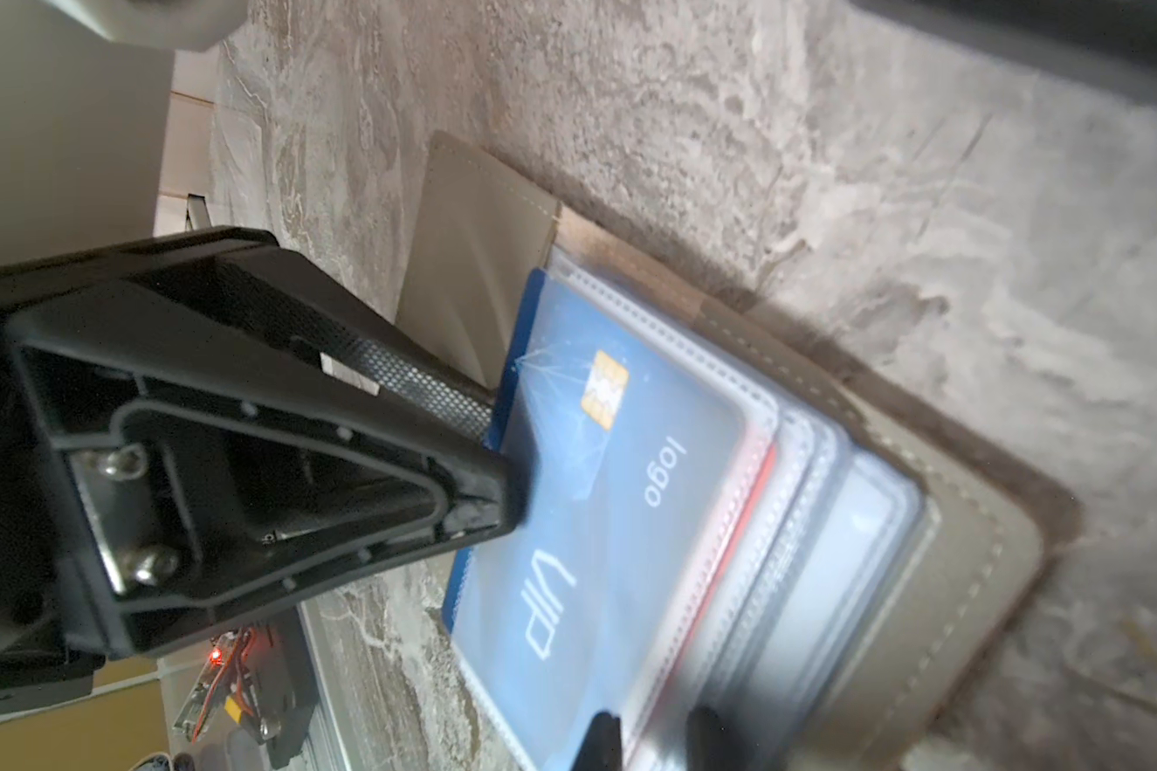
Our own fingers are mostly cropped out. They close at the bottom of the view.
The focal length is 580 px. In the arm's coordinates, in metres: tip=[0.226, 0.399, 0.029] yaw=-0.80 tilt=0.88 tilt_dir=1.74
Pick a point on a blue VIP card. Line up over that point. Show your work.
Blue VIP card: pixel (622, 433)
Spot straight below the gripper: (664, 734)
Offset right in the picture ≈ -0.008 m
Offset up in the picture ≈ 0.047 m
Picture right, in the arm's axes = (cos(yaw), sin(yaw)) = (cos(-0.80), sin(-0.80)) = (0.697, -0.717)
Picture up, in the arm's axes = (-sin(yaw), cos(yaw)) = (0.717, 0.697)
Move = offset right × picture right + offset up × picture up = -0.008 × (0.697, -0.717) + 0.047 × (0.717, 0.697) = (0.028, 0.038) m
Target = tip + move = (0.226, 0.399) + (0.028, 0.038) = (0.254, 0.437) m
Length of the move = √(0.028² + 0.038²) = 0.047 m
Lined up before moving (within 0.02 m)? 0.047 ≥ 0.02, so no
